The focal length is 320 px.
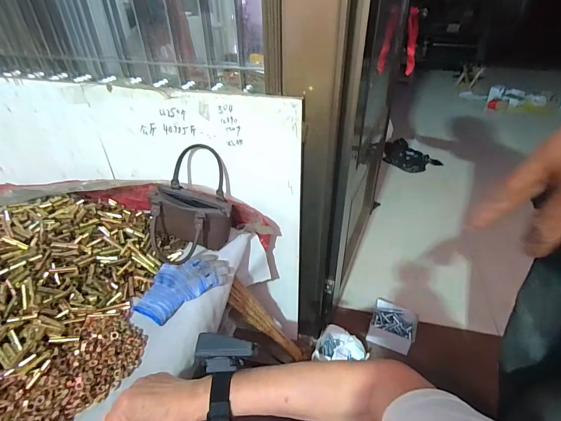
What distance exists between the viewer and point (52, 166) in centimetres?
93.5

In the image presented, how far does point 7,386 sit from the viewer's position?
19.59 inches

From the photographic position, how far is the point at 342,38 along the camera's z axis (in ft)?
1.825

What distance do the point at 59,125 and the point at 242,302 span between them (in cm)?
63.8

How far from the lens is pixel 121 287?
662mm

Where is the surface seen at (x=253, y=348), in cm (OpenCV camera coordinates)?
(-3.0, 16.3, 37.7)

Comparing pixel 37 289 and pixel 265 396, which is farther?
pixel 37 289

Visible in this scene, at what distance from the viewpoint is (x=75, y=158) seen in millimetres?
874

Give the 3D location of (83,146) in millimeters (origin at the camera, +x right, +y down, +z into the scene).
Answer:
(-503, -165, 842)

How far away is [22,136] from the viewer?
36.33 inches

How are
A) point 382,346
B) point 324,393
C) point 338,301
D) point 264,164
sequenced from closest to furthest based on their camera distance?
point 324,393 → point 264,164 → point 382,346 → point 338,301

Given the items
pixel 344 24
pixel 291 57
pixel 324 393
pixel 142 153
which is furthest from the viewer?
pixel 142 153

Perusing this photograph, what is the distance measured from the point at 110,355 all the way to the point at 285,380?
0.351m

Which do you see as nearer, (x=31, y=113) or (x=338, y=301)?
(x=31, y=113)

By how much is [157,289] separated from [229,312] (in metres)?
0.326

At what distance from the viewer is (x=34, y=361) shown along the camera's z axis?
51.5 centimetres

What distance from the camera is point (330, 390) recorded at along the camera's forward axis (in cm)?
33.5

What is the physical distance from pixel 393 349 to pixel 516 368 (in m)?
0.427

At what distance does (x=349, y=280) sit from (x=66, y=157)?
3.422 feet

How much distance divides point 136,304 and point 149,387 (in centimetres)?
28.3

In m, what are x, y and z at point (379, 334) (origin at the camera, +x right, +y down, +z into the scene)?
(0.333, 0.415, 1.044)

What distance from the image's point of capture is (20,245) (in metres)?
0.609

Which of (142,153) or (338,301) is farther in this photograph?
(338,301)
